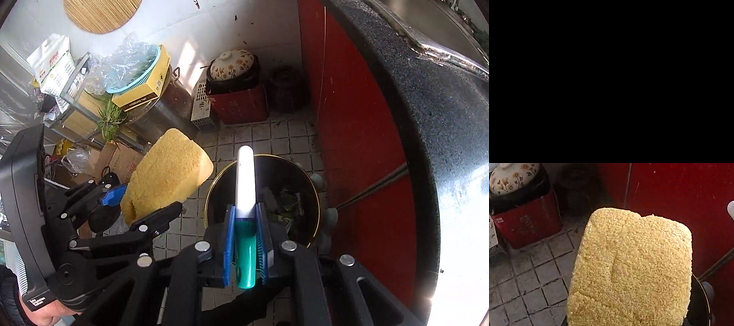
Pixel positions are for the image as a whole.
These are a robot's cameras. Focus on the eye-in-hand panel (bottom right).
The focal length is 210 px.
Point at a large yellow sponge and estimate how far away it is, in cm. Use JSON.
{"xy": [631, 295], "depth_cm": 10.0}
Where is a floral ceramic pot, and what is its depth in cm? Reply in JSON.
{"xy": [514, 173], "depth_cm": 65.9}
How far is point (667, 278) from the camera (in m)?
0.107
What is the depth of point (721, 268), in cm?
43.6
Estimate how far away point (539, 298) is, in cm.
83.8
